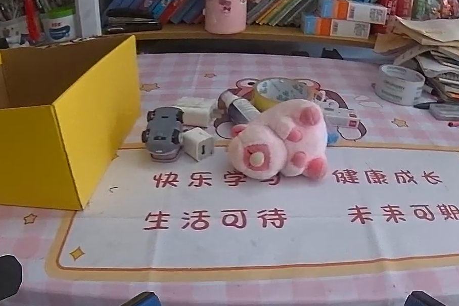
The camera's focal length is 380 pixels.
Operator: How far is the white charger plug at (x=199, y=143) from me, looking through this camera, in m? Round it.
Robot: Approximately 0.41 m.
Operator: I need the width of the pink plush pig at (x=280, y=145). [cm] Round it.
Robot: 10 cm, roughly.
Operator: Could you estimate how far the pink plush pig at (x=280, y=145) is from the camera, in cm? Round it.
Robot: The depth is 37 cm.
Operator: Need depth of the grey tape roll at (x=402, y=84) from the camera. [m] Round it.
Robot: It's about 0.57 m away.
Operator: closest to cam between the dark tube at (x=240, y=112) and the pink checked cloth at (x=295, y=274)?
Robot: The pink checked cloth is in front.
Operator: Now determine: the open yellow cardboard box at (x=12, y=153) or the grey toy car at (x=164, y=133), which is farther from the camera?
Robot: The grey toy car is the more distant one.
